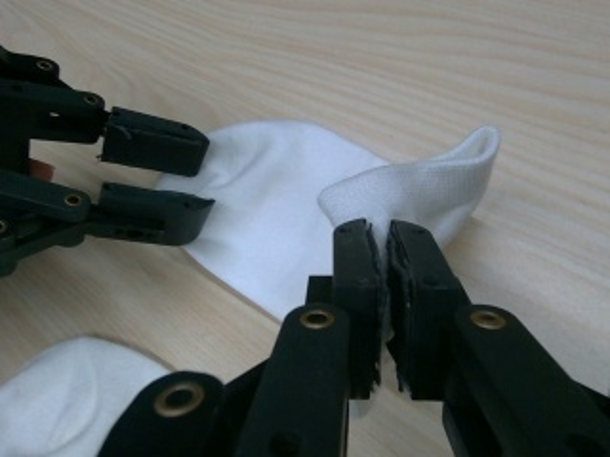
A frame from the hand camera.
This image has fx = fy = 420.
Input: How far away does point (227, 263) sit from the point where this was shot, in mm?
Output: 176 mm
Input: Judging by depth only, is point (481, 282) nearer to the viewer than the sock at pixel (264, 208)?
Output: yep
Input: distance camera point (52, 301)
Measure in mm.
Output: 195 mm
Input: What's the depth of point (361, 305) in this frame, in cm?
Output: 7.5 cm
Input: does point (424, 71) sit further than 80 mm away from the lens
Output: yep
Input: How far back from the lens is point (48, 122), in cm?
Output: 17.1 cm
